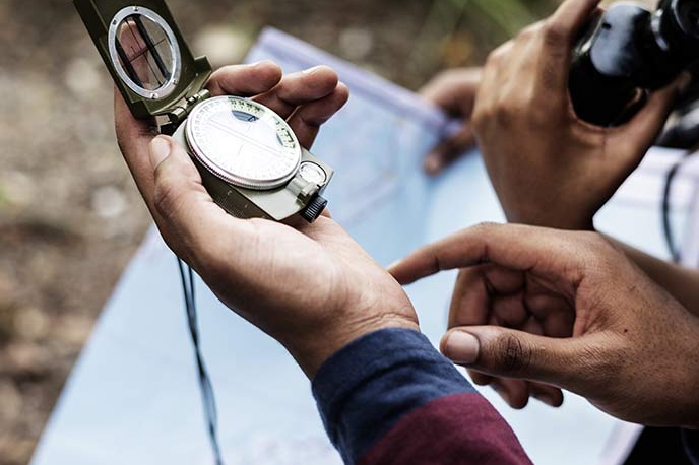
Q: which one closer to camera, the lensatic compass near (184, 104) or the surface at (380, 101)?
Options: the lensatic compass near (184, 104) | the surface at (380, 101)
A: the lensatic compass near (184, 104)
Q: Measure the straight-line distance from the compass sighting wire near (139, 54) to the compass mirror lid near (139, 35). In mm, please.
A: 8mm.
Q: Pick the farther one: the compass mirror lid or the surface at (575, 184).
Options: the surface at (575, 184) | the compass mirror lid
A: the surface at (575, 184)
